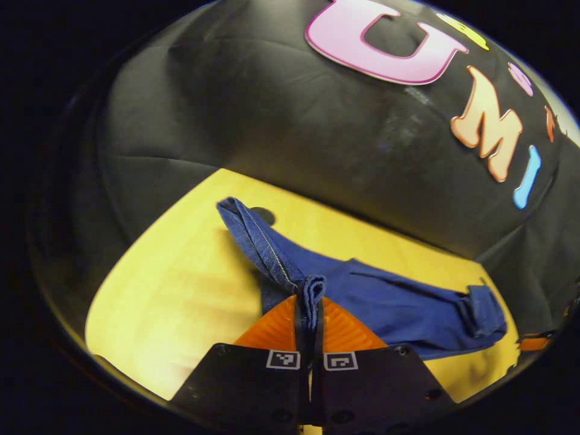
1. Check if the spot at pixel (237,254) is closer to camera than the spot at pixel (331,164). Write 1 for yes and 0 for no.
1
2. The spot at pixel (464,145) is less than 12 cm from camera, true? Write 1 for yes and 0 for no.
0
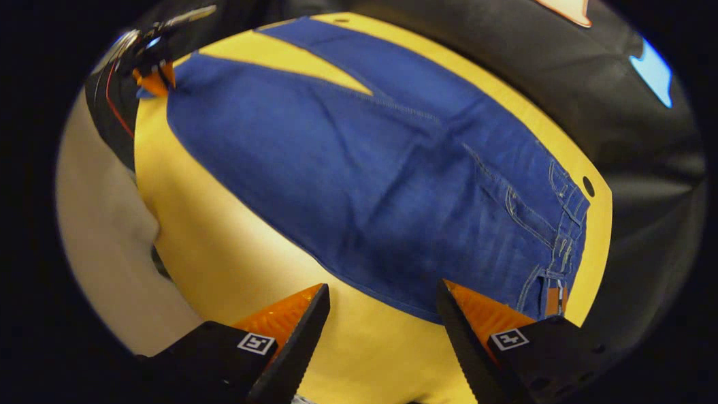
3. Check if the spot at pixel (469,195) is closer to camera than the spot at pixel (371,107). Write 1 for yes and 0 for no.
1
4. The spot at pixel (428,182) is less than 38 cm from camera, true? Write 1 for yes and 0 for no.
1
